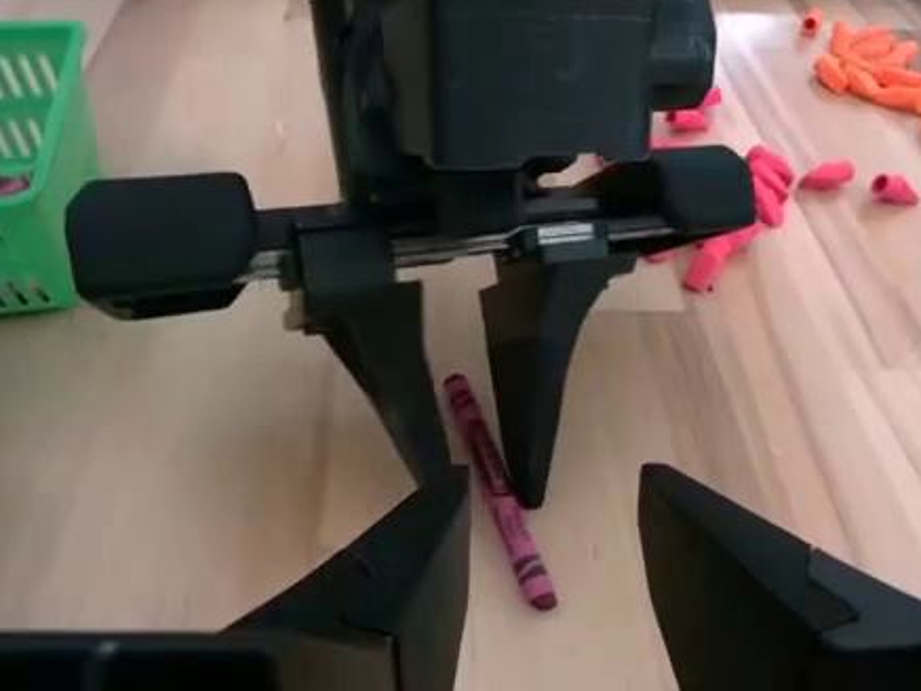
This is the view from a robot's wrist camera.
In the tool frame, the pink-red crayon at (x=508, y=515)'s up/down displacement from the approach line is 6 centimeters down.
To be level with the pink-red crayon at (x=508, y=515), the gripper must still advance 8 centimeters.
